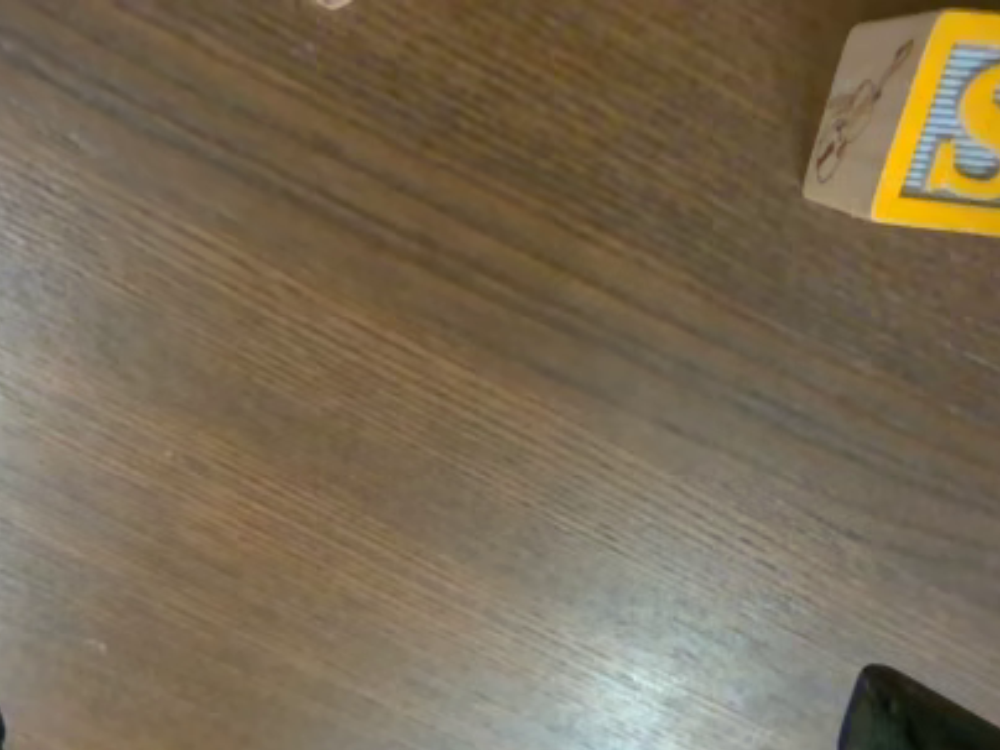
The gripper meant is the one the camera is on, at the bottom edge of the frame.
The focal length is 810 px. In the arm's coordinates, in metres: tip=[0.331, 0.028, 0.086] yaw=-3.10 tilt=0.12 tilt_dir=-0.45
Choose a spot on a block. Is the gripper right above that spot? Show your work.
Block: pixel (976, 95)
Going straight down, the gripper lands at: (440, 432)
Error right in the picture ~ 0.080 m
Error up in the picture ~ 0.071 m
Picture right, in the arm's axes = (cos(yaw), sin(yaw)) = (cos(-3.10), sin(-3.10)) = (-0.999, -0.042)
Picture up, in the arm's axes = (-sin(yaw), cos(yaw)) = (0.042, -0.999)
Move = error right * picture right + error up * picture up = 0.080 * (-0.999, -0.042) + 0.071 * (0.042, -0.999) = (-0.077, -0.074) m
Target = tip + move = (0.331, 0.028) + (-0.077, -0.074) = (0.254, -0.046) m
Length of the move = sqrt((-0.077)**2 + (-0.074)**2) = 0.107 m
Lined up (within 0.02 m)? 0.107 >= 0.02, so no
